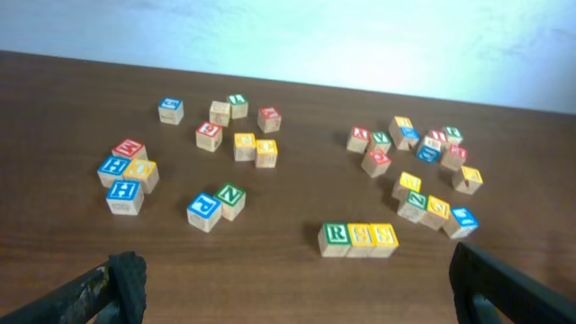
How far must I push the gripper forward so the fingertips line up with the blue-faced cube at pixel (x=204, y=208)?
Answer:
216 millimetres
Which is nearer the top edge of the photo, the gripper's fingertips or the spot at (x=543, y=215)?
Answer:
the spot at (x=543, y=215)
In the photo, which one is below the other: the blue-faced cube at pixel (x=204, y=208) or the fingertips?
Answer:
the fingertips
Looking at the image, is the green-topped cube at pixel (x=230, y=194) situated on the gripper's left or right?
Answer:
left
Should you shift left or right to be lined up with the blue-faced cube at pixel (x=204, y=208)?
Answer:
left
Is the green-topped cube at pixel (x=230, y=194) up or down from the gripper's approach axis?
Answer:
down
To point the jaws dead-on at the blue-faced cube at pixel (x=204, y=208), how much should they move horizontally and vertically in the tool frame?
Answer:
left 98 millimetres, down 129 millimetres
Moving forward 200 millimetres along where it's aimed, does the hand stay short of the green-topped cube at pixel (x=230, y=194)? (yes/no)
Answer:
yes
